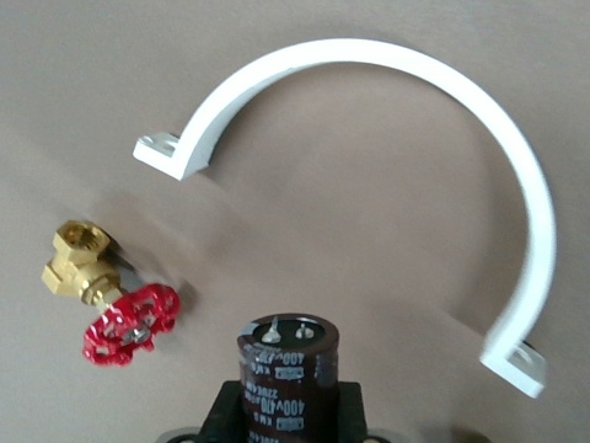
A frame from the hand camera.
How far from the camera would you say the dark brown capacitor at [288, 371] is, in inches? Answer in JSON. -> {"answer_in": 5.0}
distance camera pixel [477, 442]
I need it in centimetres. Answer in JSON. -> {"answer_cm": 22.6}
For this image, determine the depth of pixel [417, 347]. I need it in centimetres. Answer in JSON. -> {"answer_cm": 22.1}
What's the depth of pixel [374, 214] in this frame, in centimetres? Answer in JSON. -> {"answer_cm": 20.9}
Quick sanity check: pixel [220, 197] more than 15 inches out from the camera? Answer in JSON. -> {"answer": false}
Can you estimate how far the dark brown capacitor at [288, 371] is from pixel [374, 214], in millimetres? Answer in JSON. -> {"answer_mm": 99}
